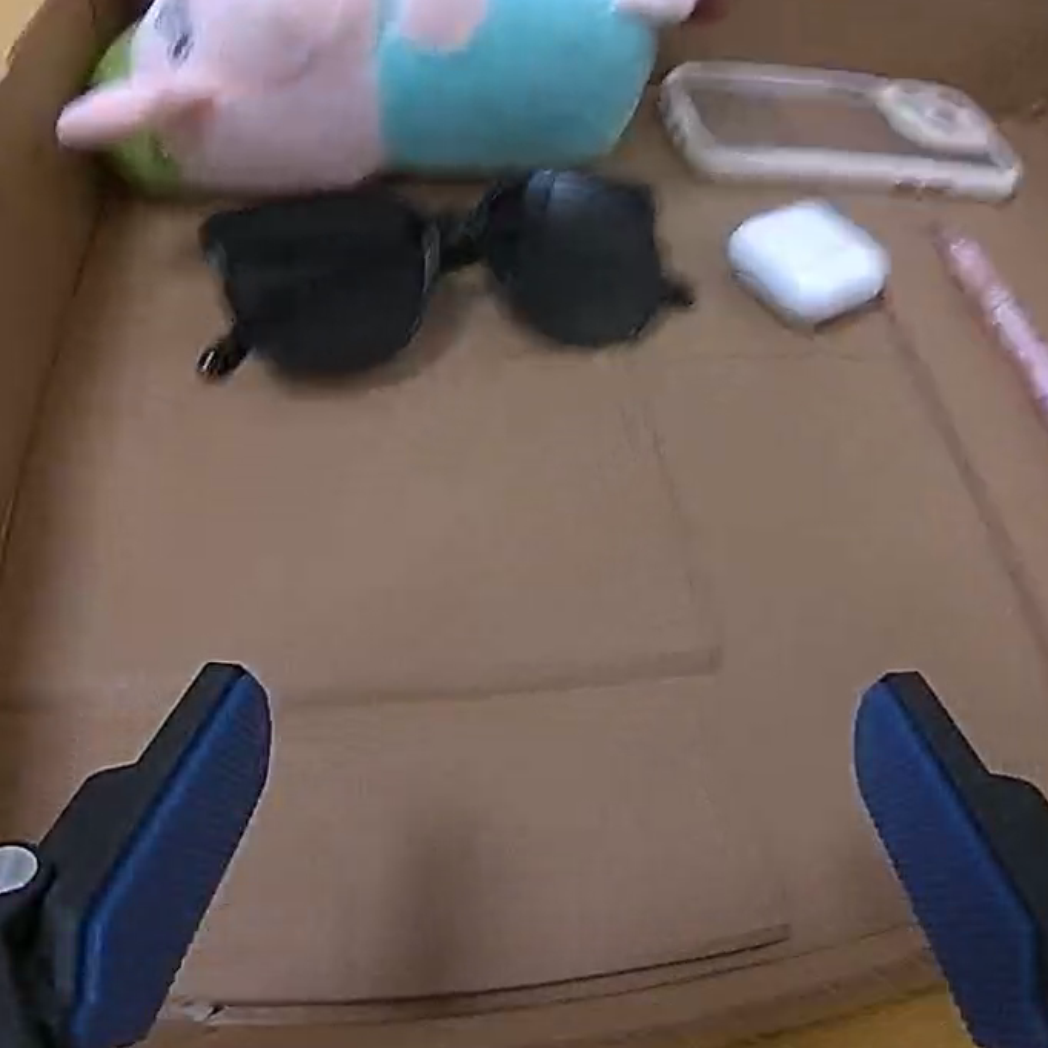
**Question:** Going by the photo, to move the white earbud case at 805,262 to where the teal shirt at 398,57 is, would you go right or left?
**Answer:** Left.

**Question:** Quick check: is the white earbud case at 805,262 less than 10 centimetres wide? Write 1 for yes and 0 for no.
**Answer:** 1

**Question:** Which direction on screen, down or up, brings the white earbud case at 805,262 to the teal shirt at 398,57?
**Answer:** Up.

